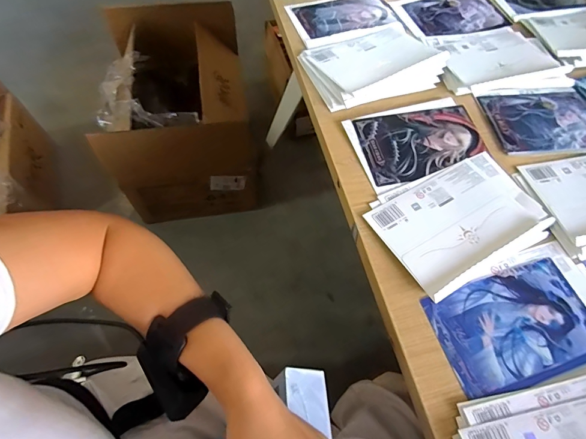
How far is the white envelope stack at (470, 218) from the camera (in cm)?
42.1
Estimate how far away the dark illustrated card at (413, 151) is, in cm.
48.1
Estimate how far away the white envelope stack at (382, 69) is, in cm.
53.8
